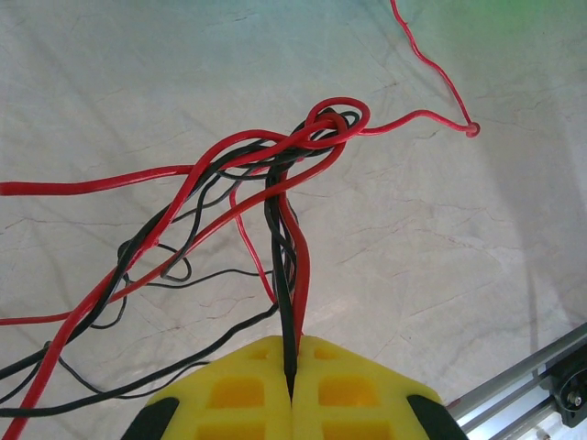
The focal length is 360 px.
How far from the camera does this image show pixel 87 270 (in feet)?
0.659

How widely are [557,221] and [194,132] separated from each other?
0.368 metres

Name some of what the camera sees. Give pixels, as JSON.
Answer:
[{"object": "cables", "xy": [275, 175]}]

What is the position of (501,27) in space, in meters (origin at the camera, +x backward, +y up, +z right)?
(-0.322, 0.176, 0.192)

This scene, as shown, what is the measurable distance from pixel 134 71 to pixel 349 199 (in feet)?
0.536

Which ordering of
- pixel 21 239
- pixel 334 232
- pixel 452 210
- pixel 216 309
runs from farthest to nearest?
pixel 452 210 > pixel 334 232 > pixel 216 309 > pixel 21 239

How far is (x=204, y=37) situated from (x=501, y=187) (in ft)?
0.932

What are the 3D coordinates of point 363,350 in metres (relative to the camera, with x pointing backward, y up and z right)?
(-0.277, -0.100, 0.058)

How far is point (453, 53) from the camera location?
301mm

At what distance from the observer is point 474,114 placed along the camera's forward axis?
0.314 m

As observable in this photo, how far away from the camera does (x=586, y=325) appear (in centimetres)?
39.5

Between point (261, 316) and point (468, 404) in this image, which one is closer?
point (261, 316)

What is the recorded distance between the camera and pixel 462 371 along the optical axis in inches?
12.65

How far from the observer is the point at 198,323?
0.226 metres

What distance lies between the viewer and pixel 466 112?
30.9 cm

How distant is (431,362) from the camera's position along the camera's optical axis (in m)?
0.305

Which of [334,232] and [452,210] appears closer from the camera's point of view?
[334,232]

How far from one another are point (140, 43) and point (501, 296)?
360 mm
